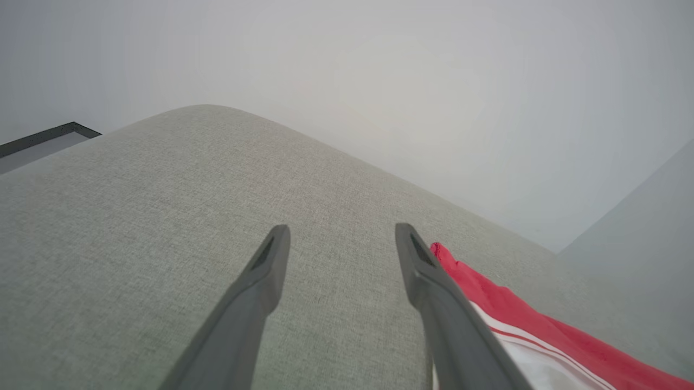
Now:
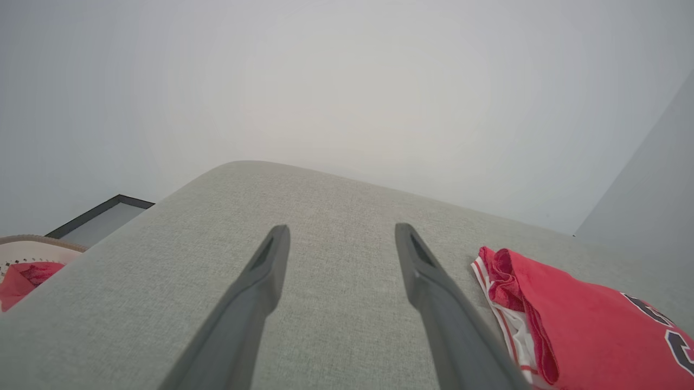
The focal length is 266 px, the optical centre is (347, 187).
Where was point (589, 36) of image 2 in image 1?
[635, 47]
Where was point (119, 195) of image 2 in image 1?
[73, 123]
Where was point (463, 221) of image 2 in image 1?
[465, 226]
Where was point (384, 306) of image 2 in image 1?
[368, 327]
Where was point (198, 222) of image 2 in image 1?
[138, 173]
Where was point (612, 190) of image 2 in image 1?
[607, 217]
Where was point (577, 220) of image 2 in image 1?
[564, 240]
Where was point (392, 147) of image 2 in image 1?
[394, 125]
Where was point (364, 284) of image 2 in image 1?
[345, 292]
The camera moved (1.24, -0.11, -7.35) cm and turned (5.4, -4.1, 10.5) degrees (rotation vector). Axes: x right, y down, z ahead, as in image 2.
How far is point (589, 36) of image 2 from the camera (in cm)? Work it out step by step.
Match in image 1: (635, 47)
Lens distortion: too large to triangulate
Estimated depth ≈ 50.2 cm
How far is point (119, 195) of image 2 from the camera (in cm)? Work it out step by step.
Match in image 1: (73, 123)
Lens distortion: too large to triangulate
Estimated depth ≈ 86.2 cm
